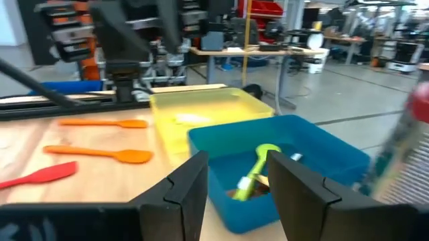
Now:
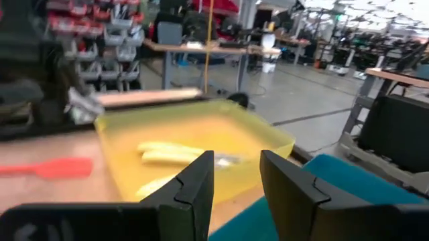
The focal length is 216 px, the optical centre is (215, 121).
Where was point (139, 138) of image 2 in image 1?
[176, 111]
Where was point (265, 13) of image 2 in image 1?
[311, 12]
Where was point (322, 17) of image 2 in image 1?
[380, 10]
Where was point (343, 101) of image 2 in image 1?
[403, 101]
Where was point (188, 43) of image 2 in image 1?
[229, 48]
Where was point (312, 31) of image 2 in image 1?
[369, 27]
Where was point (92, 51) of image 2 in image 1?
[149, 59]
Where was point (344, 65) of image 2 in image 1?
[409, 62]
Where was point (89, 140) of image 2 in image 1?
[147, 112]
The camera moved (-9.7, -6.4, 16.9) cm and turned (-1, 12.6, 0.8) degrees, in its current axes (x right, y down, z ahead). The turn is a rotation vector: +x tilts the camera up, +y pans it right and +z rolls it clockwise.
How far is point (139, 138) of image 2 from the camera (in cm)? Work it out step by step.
Match in image 1: (176, 111)
Lens distortion: small
Corrected for the turn = (176, 111) rotated by (1, -12.6, -0.8) degrees = (124, 107)
Disparity in y = 107 - 138 = -31 px
Pixels from centre = 107 - 121 = -14 px
Depth = (focal length * move down - pixels from centre * move ahead) / disparity = (216 * (-6.4) - (-14) * 16.9) / (-31) = (-1382.4 - (-236.6)) / (-31) = -1145.8 / (-31) = 37.0 cm
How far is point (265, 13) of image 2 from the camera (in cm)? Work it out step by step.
Match in image 1: (311, 12)
Lens distortion: small
Corrected for the turn = (311, 12) rotated by (1, -12.6, -0.8) degrees = (258, 14)
Disparity in x = 258 - 265 = -7 px, too small to triangulate
Depth by eye ≈ 512.8 cm
